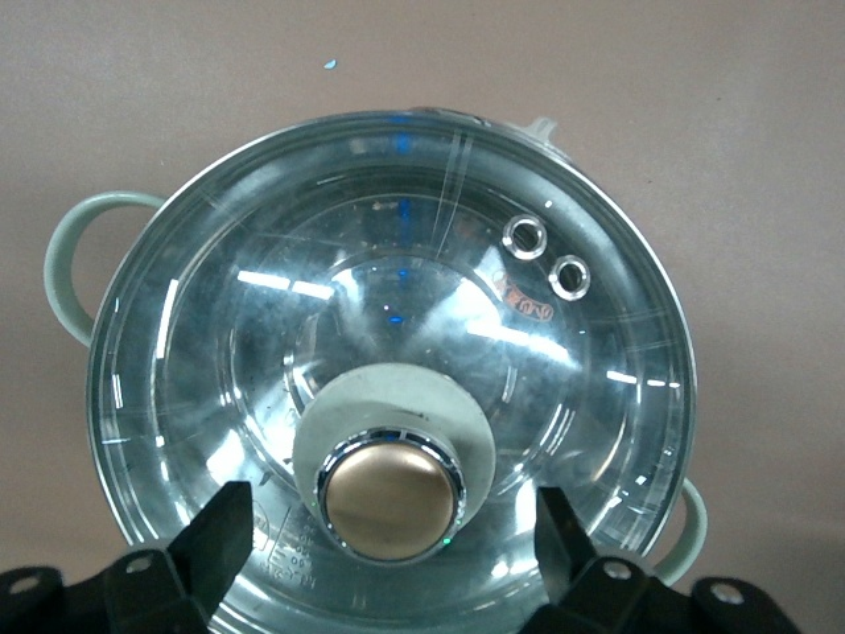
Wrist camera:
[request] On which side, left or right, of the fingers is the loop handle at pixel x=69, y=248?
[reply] Left
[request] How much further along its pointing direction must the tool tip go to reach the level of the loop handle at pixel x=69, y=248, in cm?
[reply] ~4.6 cm
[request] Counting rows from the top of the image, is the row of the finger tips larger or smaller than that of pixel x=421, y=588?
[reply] Smaller
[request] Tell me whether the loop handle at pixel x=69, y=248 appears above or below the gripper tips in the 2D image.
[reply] Above
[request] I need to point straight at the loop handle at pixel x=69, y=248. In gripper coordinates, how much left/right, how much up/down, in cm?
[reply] Left 13.3 cm, up 8.8 cm
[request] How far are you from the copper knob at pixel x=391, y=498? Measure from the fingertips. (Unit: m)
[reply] ~0.022 m
